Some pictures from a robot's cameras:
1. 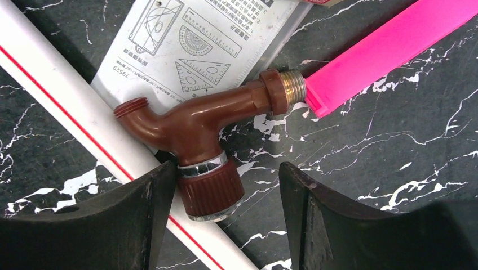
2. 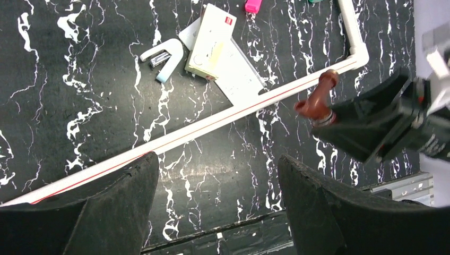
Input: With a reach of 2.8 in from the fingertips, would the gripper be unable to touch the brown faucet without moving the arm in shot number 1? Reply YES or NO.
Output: NO
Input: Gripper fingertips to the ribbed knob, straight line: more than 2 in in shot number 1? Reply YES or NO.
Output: NO
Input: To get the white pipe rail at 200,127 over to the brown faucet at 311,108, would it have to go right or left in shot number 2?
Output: right
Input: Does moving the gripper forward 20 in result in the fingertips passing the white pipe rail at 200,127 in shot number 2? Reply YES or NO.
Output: YES
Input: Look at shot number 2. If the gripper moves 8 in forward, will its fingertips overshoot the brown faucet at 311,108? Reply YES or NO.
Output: YES
